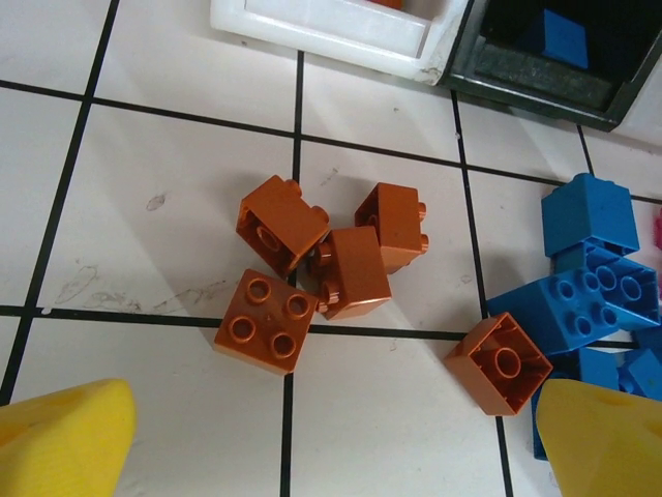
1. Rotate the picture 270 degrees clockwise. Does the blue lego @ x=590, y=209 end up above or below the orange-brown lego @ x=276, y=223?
above
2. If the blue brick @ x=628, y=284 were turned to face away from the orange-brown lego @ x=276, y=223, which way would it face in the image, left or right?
right
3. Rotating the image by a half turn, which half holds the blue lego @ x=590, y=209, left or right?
left
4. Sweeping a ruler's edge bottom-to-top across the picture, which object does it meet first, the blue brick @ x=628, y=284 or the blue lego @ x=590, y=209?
the blue brick
